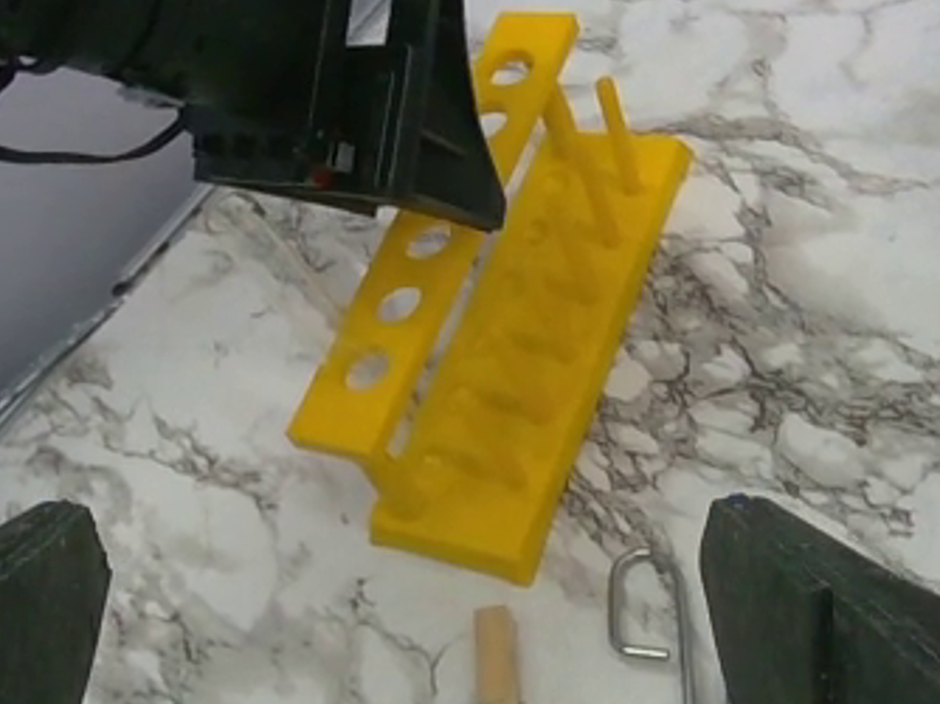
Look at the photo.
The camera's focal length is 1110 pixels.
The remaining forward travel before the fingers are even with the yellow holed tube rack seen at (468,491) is 18.7 cm.
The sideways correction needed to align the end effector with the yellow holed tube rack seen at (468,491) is 1.7 cm right.
